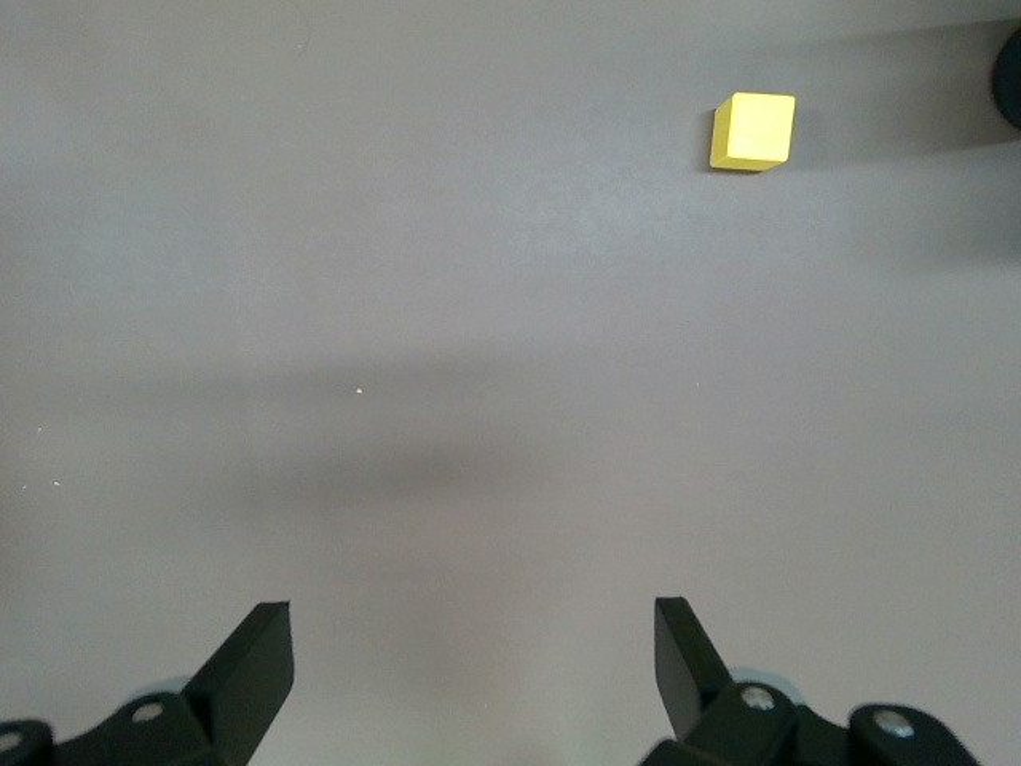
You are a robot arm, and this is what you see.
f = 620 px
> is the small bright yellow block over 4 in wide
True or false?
false
